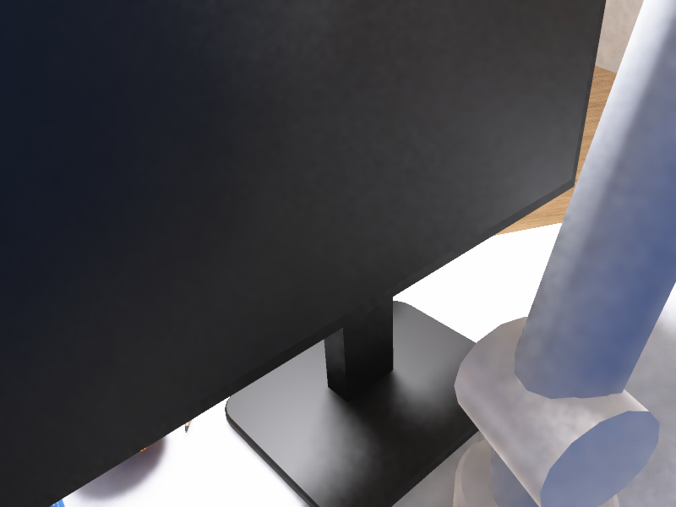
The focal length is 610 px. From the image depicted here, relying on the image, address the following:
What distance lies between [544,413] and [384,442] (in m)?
0.177

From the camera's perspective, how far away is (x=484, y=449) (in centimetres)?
43.5

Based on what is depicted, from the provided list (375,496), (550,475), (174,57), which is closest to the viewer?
(174,57)

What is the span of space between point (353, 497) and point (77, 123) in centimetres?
31.1

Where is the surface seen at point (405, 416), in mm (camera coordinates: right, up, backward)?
(55, -132, -498)

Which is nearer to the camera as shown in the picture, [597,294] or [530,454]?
[597,294]

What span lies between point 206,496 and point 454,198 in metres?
0.296

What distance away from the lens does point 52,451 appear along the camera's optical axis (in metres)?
0.325

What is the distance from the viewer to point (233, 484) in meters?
0.463

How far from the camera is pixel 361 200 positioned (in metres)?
0.415

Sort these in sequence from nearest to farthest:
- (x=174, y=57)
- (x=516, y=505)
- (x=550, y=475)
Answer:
(x=174, y=57) → (x=550, y=475) → (x=516, y=505)

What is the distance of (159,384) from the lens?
357mm

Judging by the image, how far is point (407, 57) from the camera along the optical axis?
15.47 inches

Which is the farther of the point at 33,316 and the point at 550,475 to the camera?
the point at 550,475

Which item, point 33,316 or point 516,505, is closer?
point 33,316

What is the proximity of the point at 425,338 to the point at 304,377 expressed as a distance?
0.121 metres

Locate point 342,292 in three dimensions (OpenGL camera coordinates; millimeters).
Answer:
(3, -28, -439)

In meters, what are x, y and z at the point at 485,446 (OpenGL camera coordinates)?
(0.105, -0.138, -0.438)

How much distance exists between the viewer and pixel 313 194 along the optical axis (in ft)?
1.256

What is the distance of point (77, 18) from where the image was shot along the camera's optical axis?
9.98 inches

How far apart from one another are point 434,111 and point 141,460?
35.0cm

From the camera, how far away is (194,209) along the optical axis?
1.076 ft

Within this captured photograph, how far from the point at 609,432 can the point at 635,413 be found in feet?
0.054
